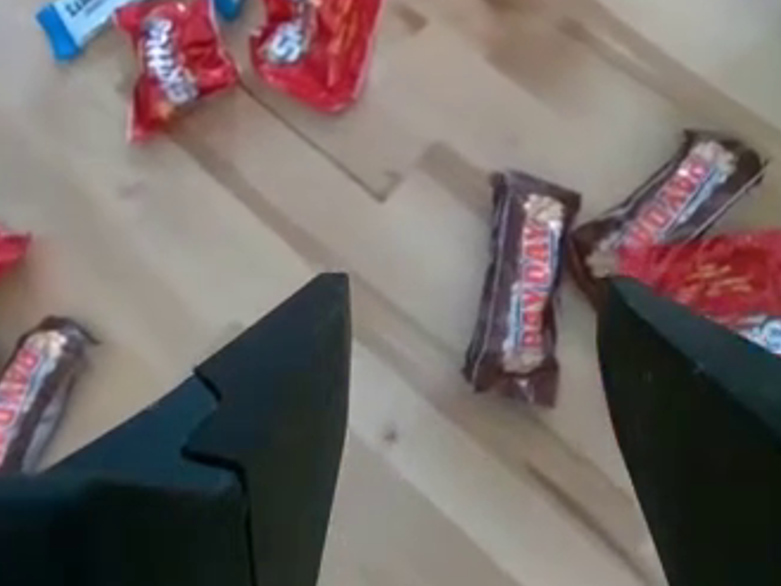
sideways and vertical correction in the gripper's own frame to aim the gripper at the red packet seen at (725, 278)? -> The gripper should go 121 mm to the right and 100 mm down.
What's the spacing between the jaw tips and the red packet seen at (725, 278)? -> My estimate: 259 mm.
